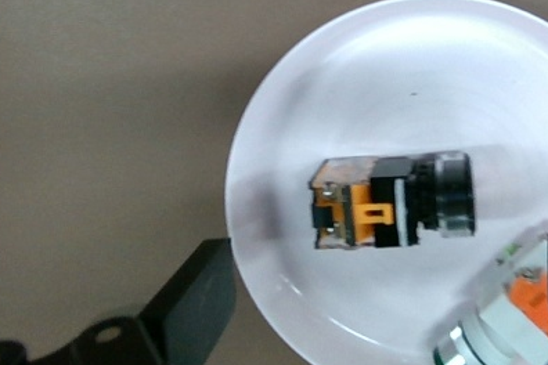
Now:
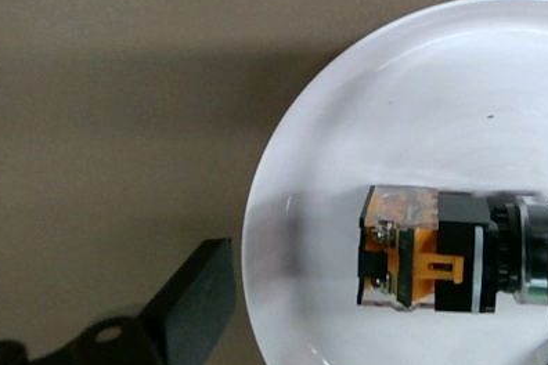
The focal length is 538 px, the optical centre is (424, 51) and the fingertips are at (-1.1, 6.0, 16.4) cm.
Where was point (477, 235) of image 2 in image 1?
[397, 185]
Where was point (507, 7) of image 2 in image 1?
[412, 5]
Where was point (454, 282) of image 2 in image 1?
[385, 224]
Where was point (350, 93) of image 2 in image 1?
[299, 87]
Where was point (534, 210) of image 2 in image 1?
[448, 164]
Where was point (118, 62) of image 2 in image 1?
[117, 84]
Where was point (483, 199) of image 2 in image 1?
[412, 160]
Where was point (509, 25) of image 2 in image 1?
[418, 19]
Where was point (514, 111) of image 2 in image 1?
[432, 87]
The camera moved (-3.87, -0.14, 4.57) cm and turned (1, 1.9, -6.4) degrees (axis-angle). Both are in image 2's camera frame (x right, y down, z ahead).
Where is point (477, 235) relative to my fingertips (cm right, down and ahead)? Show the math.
Same point in image 1: (397, 185)
Lens distortion: small
Corrected for the turn = (397, 185) rotated by (-1, -1.9, 6.4) degrees = (364, 190)
Parallax in x = 364 - 477 = -113 px
Pixels from centre = 364 - 424 = -60 px
Depth = (focal length · move right - pixels from centre · move ahead) / parallax = (538 · (-3.87) - (-60) · 4.57) / (-113) = (-2082.06 - (-274.2)) / (-113) = -1807.86 / (-113) = 16.0 cm
Right of the camera = (x - centre x) · depth / focal length = (477 - 424) · 16.0 / 538 = 1.6 cm
Down from the camera = (y - centre y) · depth / focal length = (235 - 51) · 16.0 / 538 = 5.5 cm
Offset = (right, down, depth) - fingertips = (1.6, 5.5, 16.0) - (-1.1, 6.0, 16.4) = (2.7, -0.5, -0.4) cm
If I closed now, would that point be between the fingertips? maybe
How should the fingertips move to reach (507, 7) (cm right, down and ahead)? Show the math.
Same point in image 1: (412, 5)
Lens distortion: small
Corrected for the turn = (412, 5) rotated by (-1, -1.9, 6.4) degrees = (399, 12)
Parallax in x = 399 - 507 = -108 px
Pixels from centre = 399 - 424 = -25 px
Depth = (focal length · move right - pixels from centre · move ahead) / parallax = (538 · (-3.87) - (-25) · 4.57) / (-108) = (-2082.06 - (-114.25)) / (-108) = -1967.81 / (-108) = 18.2 cm
Right of the camera = (x - centre x) · depth / focal length = (507 - 424) · 18.2 / 538 = 2.8 cm
Down from the camera = (y - centre y) · depth / focal length = (7 - 51) · 18.2 / 538 = -1.5 cm
Offset = (right, down, depth) - fingertips = (2.8, -1.5, 18.2) - (-1.1, 6.0, 16.4) = (3.9, -7.5, 1.8) cm
If I closed now, would that point be between the fingertips? no
